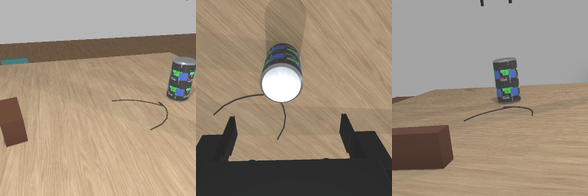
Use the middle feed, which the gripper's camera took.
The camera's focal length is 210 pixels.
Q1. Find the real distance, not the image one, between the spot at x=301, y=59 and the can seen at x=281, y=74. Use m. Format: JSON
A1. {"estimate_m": 0.13}

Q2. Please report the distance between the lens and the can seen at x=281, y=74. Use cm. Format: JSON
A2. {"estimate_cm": 30}

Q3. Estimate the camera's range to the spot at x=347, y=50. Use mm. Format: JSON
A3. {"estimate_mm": 411}

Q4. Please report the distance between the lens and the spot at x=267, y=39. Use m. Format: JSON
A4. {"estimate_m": 0.40}

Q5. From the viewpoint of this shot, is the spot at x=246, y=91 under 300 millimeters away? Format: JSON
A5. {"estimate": false}

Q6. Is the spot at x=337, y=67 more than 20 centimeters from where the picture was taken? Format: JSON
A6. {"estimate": true}

